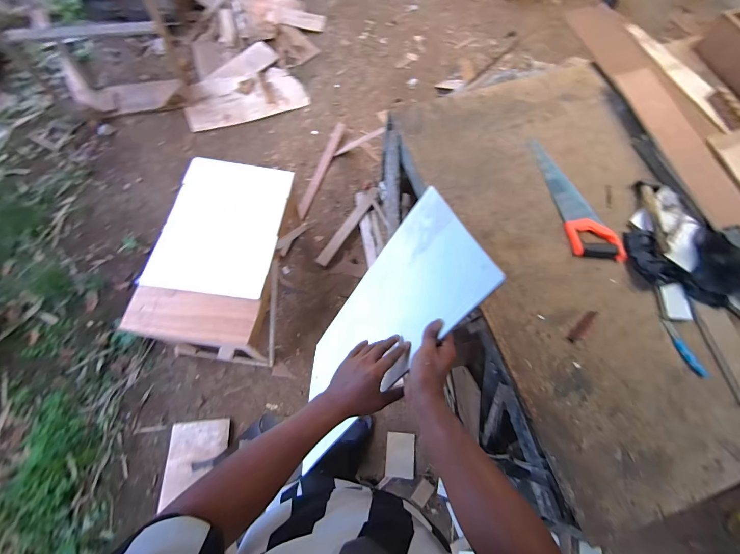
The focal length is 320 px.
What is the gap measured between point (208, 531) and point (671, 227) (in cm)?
118.4

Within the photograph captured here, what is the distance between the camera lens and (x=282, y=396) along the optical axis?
150.0cm

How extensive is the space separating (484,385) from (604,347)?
35.1 centimetres

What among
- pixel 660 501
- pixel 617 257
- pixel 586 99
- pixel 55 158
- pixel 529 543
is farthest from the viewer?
pixel 55 158

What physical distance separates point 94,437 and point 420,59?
9.712 feet

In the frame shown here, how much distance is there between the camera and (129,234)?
67.21 inches

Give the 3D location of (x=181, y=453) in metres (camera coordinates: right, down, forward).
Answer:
(-0.811, 0.762, 1.360)

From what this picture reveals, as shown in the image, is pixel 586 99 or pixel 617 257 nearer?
pixel 617 257

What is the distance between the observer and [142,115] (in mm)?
2031

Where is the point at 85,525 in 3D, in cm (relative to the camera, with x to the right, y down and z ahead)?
(-110.8, 97.1, 123.2)

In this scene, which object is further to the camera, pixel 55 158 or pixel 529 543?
pixel 55 158

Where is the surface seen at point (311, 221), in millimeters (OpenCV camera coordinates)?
(-350, -335, 1897)

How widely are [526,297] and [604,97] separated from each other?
0.747 meters

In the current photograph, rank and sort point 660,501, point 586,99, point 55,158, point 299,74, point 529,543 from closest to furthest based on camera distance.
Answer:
point 529,543 < point 660,501 < point 586,99 < point 55,158 < point 299,74

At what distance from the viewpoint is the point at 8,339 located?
1466 millimetres

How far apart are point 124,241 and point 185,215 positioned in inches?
25.85

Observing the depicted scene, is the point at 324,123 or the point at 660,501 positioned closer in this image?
the point at 660,501

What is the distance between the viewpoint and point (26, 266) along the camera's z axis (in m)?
1.590

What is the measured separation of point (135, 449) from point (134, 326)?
2.033ft

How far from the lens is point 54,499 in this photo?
1.260 metres

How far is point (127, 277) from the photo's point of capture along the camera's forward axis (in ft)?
5.385

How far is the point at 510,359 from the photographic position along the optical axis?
2.512ft

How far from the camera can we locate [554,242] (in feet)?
2.849
